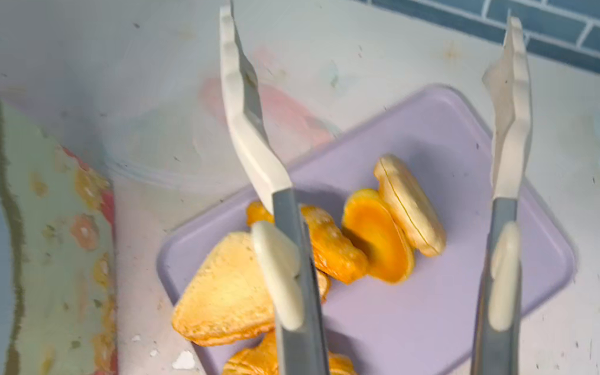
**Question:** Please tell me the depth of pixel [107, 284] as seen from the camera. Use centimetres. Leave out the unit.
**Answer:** 44.1

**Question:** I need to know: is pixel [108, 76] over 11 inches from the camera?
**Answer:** yes

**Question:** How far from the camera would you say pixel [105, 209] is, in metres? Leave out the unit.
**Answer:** 0.477

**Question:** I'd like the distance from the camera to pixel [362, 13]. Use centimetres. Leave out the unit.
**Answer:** 55.6

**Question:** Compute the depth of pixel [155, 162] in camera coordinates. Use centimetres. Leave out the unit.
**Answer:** 51.3

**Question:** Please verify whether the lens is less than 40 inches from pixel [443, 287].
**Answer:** yes

